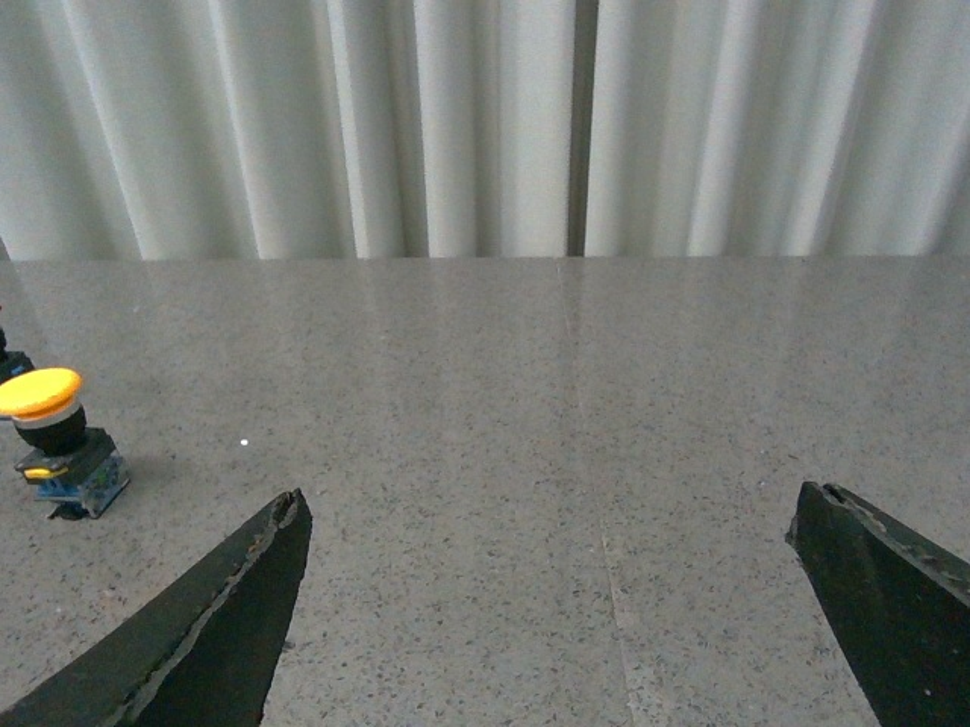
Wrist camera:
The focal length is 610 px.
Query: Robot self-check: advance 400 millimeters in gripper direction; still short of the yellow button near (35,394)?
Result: No.
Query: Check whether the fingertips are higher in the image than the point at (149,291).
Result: No.
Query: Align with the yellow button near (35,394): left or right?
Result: It's left for the yellow button near (35,394).
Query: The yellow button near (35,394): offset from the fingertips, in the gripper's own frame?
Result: Move 230 millimeters to the left, 88 millimeters down and 172 millimeters forward.
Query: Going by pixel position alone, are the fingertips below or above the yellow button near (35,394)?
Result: In the shot, the fingertips are below the yellow button near (35,394).
